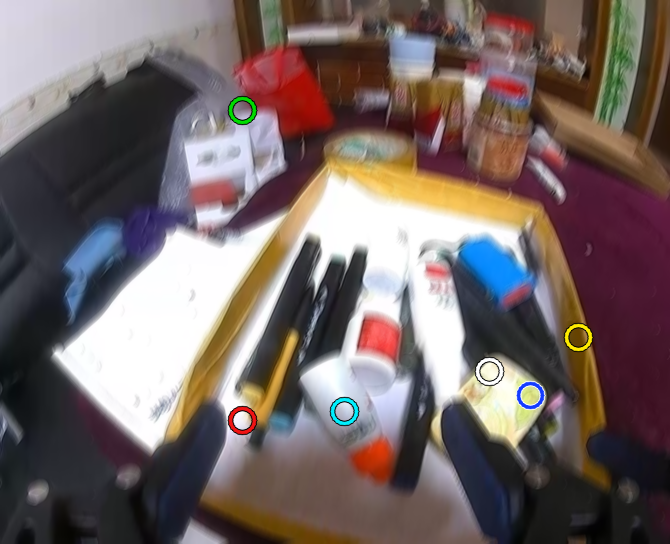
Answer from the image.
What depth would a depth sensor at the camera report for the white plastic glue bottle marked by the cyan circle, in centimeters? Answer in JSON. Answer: {"estimate_cm": 15.6}
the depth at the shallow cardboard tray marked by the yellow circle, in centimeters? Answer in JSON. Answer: {"estimate_cm": 19.1}
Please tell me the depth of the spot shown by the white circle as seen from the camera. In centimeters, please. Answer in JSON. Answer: {"estimate_cm": 17.5}
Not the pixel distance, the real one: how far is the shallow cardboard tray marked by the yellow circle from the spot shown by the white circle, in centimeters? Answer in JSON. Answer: {"estimate_cm": 8.2}
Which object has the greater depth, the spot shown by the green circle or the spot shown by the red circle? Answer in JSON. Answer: {"estimate": "spot shown by the green circle"}
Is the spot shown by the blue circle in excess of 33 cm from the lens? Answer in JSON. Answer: {"estimate": false}
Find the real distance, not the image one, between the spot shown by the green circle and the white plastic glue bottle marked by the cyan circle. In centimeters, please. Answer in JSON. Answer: {"estimate_cm": 117.2}
